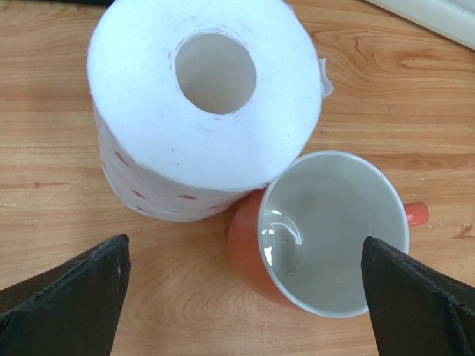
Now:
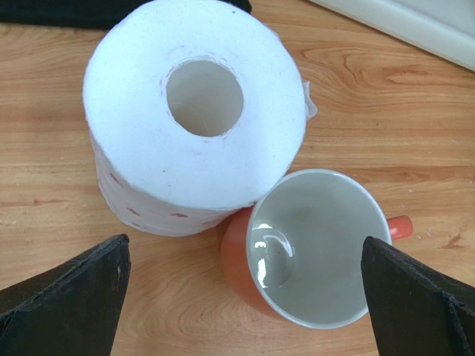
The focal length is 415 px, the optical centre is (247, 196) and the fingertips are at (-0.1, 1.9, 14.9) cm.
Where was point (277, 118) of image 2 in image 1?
[292, 95]
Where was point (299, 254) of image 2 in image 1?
[308, 241]
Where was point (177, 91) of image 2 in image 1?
[186, 66]
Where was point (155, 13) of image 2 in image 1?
out of view
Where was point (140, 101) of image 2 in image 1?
[148, 74]
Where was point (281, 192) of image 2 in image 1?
[293, 176]
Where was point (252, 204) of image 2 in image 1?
[264, 186]
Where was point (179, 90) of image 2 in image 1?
[188, 65]
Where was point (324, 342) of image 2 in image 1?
[332, 333]
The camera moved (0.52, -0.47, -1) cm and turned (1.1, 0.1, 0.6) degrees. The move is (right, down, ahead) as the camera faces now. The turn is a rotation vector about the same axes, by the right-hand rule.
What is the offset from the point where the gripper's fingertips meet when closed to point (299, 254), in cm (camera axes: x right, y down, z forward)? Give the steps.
Same point in image 1: (308, 241)
Lens distortion: small
Without the rotation = (308, 241) rotated by (-1.1, -0.1, -0.6) degrees = (308, 248)
Disparity in x = 308 − 299 = 9 px, too small to triangulate
Depth by eye ≈ 30.4 cm
Right of the camera = (x − centre x) × depth / focal length = (299 − 247) × 30.4 / 415 = 3.8 cm
Down from the camera = (y − centre y) × depth / focal length = (254 − 196) × 30.4 / 415 = 4.2 cm
Offset = (right, down, depth) − fingertips = (3.8, 4.2, 30.4) − (-0.1, 1.9, 14.9) = (3.9, 2.3, 15.5) cm
Is that point where the fingertips would close? no
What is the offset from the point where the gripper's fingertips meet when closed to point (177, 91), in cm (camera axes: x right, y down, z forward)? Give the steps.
Same point in image 1: (186, 66)
Lens distortion: small
Without the rotation = (186, 66) rotated by (-1.1, -0.1, -0.6) degrees = (184, 75)
Disparity in y = 75 − 91 = -16 px
Pixels from centre = 75 − 196 = -121 px
Depth = (focal length × move down − pixels from centre × move ahead) / disparity = (415 × (-0.47) − (-121) × (-1)) / (-16) = (-195.05 − 121) / (-16) = -316.05 / (-16) = 19.8 cm
Right of the camera = (x − centre x) × depth / focal length = (177 − 247) × 19.8 / 415 = -3.3 cm
Down from the camera = (y − centre y) × depth / focal length = (91 − 196) × 19.8 / 415 = -5.0 cm
Offset = (right, down, depth) − fingertips = (-3.3, -5.0, 19.8) − (-0.1, 1.9, 14.9) = (-3.2, -6.9, 4.9) cm
Is that point where the fingertips would close? no
